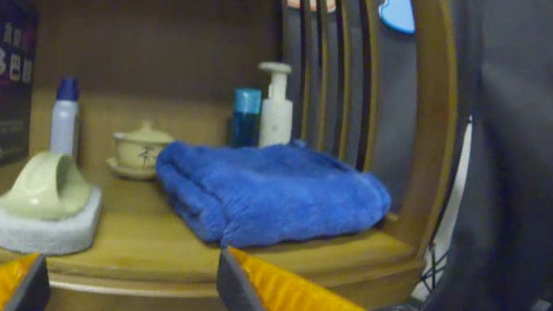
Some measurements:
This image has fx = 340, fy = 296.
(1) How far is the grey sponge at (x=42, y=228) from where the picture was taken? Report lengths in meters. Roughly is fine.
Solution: ~0.16 meters
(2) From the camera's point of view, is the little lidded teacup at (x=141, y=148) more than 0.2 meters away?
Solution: yes
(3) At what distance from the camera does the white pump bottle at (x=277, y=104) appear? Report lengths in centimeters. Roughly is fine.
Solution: ~46 centimeters
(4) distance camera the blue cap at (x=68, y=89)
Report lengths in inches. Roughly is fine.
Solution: ~14 inches
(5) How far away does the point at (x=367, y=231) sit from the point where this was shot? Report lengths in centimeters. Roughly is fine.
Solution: ~30 centimeters
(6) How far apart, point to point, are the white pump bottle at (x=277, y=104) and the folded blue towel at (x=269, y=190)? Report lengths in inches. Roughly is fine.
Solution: ~10 inches
